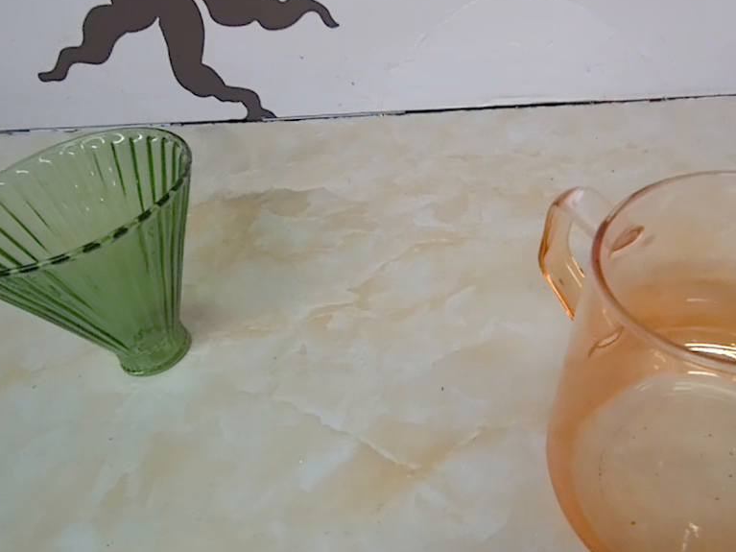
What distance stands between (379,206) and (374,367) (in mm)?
120

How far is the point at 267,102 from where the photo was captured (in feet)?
1.74

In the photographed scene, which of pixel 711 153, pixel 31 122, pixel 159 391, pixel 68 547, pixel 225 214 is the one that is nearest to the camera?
pixel 68 547

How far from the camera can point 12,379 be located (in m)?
0.32

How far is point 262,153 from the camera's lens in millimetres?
447

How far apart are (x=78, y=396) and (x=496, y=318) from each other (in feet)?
0.61

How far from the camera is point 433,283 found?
1.008 ft

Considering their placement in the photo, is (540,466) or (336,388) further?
(336,388)

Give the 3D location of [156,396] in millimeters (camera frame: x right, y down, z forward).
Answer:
(-87, 49, 290)

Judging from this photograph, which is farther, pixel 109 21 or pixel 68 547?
pixel 109 21

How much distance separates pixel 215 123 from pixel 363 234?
0.20m

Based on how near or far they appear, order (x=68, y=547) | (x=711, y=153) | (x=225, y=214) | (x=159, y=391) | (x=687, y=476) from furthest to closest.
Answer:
(x=225, y=214) > (x=711, y=153) > (x=159, y=391) > (x=68, y=547) > (x=687, y=476)

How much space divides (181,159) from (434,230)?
12.9 centimetres

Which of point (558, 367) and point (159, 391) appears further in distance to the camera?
point (159, 391)

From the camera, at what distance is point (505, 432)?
232 mm

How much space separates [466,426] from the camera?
23.9cm

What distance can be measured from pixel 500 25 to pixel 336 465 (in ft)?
1.08

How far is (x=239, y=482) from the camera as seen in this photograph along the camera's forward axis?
24.5 cm

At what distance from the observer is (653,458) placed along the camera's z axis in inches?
8.18

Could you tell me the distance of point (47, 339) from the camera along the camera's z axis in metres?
0.34

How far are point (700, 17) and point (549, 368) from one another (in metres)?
0.29

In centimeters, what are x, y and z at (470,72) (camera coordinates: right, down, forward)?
(7.8, -13.9, 47.2)

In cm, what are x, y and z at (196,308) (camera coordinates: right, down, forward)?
(-8.1, 1.6, 33.2)
